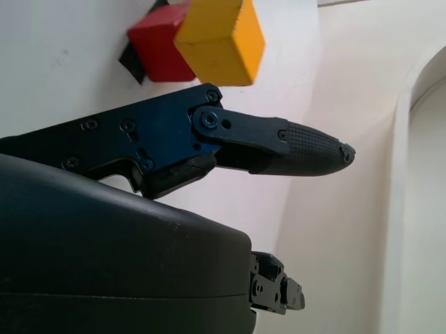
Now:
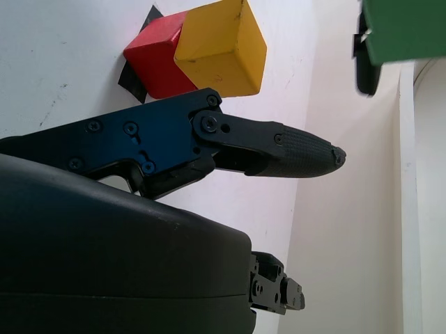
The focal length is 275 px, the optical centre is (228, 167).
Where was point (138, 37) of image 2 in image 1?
[142, 19]
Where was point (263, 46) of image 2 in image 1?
[261, 40]
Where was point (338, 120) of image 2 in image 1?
[333, 134]
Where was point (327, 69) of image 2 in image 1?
[327, 84]
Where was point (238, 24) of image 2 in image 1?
[237, 12]
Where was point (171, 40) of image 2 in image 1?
[174, 24]
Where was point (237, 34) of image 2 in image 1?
[235, 22]
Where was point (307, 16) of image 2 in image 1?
[313, 31]
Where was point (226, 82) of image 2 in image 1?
[221, 69]
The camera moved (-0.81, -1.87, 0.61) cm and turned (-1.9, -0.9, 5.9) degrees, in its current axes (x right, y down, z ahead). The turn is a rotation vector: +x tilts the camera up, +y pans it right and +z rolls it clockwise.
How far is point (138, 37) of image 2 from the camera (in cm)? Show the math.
Same point in image 1: (142, 19)
Lens distortion: small
With the camera's turn undone = (142, 19) rotated by (1.9, 0.9, -5.9) degrees = (130, 17)
Shift in y = 17 - 37 = -20 px
Pixels from centre = 17 - 167 = -150 px
Depth = (focal length * move down - pixels from centre * move ahead) / shift = (275 * (-1.87) - (-150) * 0.61) / (-20) = (-514.25 - (-91.5)) / (-20) = -422.75 / (-20) = 21.1 cm
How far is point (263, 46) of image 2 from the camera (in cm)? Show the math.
Same point in image 1: (261, 40)
Lens distortion: small
With the camera's turn undone = (261, 40) rotated by (1.9, 0.9, -5.9) degrees = (252, 26)
Shift in y = 26 - 46 = -20 px
Pixels from centre = 26 - 167 = -141 px
Depth = (focal length * move down - pixels from centre * move ahead) / shift = (275 * (-1.87) - (-141) * 0.61) / (-20) = (-514.25 - (-86.01)) / (-20) = -428.24 / (-20) = 21.4 cm
